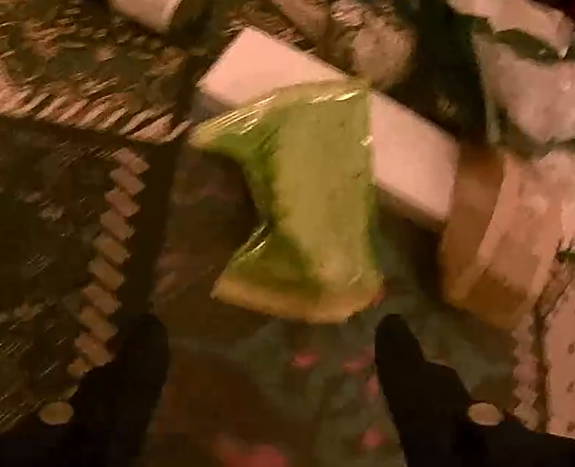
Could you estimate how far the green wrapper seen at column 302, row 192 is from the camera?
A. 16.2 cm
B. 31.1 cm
A
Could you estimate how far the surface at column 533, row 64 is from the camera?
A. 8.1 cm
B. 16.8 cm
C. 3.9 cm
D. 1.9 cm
B
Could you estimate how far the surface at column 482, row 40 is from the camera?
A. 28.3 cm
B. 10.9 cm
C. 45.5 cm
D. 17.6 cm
D
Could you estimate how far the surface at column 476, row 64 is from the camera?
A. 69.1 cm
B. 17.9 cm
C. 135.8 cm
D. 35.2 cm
B
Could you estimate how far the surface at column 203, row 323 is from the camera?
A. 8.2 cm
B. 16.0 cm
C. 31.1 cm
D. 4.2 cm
B
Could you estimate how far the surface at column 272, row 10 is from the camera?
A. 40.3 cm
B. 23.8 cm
B
